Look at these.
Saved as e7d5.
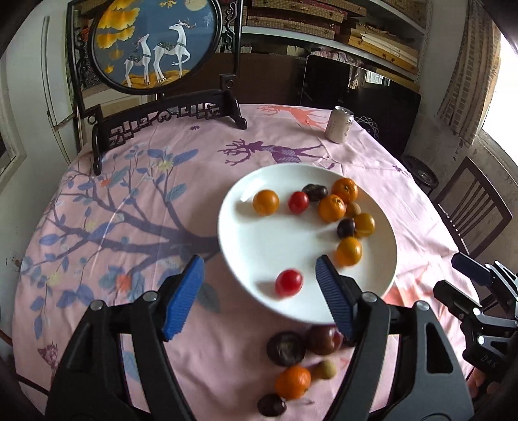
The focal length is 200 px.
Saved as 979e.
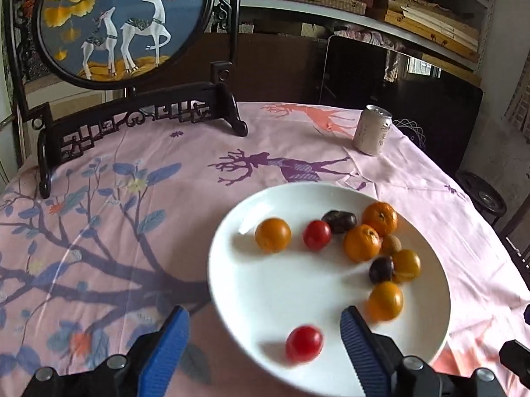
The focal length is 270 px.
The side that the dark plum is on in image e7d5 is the right.
